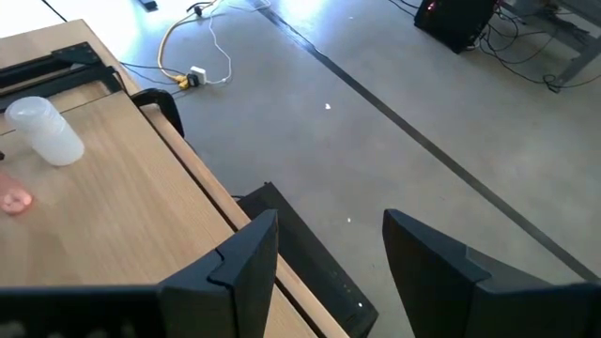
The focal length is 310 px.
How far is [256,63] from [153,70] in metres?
0.607

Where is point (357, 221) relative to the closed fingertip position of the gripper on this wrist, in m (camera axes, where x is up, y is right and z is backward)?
(-0.227, 0.227, -1.328)

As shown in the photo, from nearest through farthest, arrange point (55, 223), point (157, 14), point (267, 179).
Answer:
point (55, 223) → point (267, 179) → point (157, 14)

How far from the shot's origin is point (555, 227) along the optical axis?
5.209ft

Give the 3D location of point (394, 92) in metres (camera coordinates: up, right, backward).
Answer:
(0.498, 0.571, -1.972)

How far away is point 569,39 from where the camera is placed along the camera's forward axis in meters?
2.575

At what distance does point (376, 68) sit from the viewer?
2.084m

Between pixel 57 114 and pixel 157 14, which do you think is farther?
pixel 157 14

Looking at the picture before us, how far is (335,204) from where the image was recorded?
57.87 inches

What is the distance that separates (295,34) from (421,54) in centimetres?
94.6

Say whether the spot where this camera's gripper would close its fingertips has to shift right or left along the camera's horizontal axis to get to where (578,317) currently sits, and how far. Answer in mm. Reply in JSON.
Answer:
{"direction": "right", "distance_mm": 25}

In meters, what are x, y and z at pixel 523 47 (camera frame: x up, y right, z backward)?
(1.028, 1.828, -2.539)

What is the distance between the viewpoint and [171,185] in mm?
296

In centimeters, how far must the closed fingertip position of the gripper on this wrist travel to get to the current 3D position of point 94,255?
24.0

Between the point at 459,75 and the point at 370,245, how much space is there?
60.68 inches

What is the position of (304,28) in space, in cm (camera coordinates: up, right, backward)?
(102.3, -1.6, -220.6)

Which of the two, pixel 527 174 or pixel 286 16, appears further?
pixel 286 16

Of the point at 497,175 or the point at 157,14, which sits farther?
the point at 157,14

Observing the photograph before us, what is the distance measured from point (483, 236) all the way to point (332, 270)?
1.083 metres

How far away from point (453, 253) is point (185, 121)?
1.695 m

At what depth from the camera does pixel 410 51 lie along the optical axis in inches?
88.92

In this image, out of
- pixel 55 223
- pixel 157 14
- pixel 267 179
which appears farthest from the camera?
pixel 157 14

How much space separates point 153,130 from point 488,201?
1.726 meters

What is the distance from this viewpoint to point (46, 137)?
25.8 centimetres

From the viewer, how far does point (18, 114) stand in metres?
0.242

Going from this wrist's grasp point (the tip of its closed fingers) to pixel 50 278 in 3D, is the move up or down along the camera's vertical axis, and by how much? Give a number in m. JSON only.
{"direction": "down", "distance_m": 0.067}

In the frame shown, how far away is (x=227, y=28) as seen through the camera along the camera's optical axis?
2065mm
